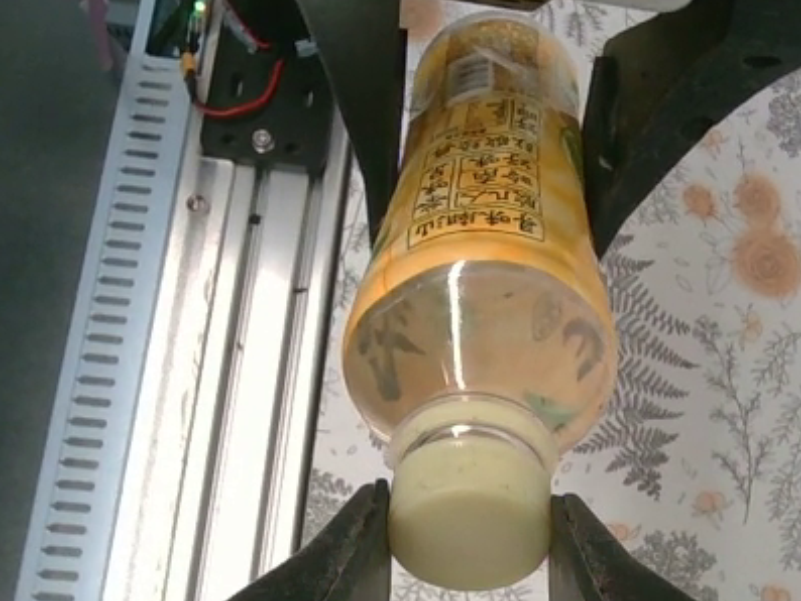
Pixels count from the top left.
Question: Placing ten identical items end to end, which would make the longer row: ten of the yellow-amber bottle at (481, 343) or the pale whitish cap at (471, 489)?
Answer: the yellow-amber bottle

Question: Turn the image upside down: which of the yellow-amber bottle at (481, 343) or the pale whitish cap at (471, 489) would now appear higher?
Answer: the pale whitish cap

